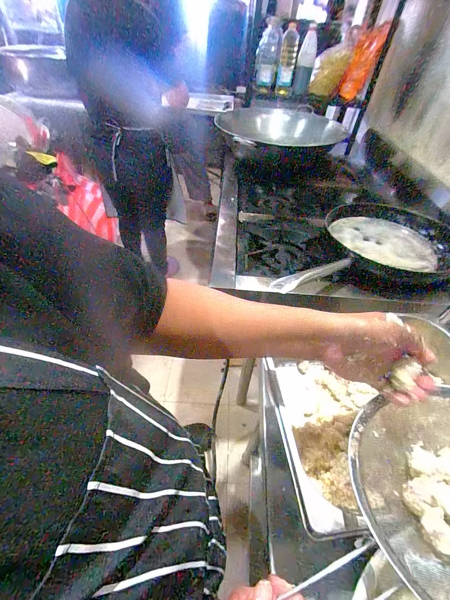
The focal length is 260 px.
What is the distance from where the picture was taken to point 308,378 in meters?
0.458

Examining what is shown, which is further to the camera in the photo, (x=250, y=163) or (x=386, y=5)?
(x=386, y=5)

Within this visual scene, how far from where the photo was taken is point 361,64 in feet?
4.636

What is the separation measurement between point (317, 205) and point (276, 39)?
0.948 meters

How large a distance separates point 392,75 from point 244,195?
2.856 ft

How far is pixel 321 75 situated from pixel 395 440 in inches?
74.48

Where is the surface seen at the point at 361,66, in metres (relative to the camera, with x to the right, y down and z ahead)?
(0.732, -1.258, 1.415)

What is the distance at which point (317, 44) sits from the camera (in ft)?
4.478

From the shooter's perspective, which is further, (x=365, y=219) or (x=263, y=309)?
(x=365, y=219)

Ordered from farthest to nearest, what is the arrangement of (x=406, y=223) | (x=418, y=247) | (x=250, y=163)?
1. (x=250, y=163)
2. (x=406, y=223)
3. (x=418, y=247)

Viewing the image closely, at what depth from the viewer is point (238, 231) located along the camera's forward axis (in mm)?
844

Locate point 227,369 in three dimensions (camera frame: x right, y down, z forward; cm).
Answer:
(1.4, 35.3, 132.9)

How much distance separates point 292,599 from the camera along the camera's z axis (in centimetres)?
18.9

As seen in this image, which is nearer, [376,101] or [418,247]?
[418,247]

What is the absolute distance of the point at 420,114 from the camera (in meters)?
1.052

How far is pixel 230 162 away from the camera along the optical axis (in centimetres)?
103.5

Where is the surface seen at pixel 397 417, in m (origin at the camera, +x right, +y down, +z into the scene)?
(0.205, 0.139, 0.312)

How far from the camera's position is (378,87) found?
1257 millimetres

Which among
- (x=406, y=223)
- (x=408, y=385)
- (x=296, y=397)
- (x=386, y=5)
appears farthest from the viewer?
(x=386, y=5)

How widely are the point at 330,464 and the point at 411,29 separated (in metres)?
1.858

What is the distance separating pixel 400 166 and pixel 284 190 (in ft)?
1.596

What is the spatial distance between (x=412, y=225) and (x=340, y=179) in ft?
1.670

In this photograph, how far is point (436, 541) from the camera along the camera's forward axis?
0.220 m
